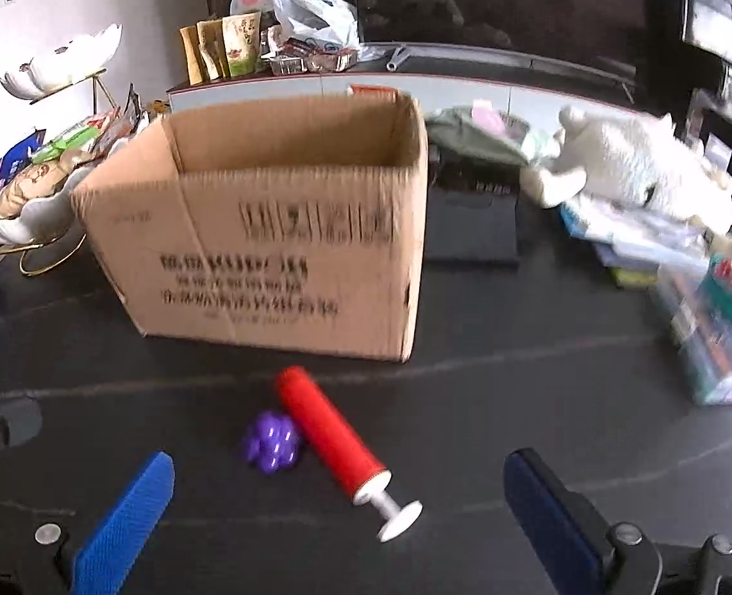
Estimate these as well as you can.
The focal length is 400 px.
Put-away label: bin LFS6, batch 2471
How far away does the open cardboard box @ column 273, row 259 sit from the point where this was shot? 22.7 centimeters
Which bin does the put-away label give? The label gives bin LFS6.
Tell me how far it is between the white plush toy @ column 632, row 163 and the open cardboard box @ column 273, row 259. 40.0 centimeters
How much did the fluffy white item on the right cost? Can't tell from the photo
Please tell me the depth of the small purple grape toy @ column 272, row 442 as seen from the camera. 21.5 centimeters
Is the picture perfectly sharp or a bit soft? A bit soft
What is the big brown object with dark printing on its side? A cardboard box
Guess how far the white plush toy @ column 632, row 163 is from the lens. 35.2 centimeters
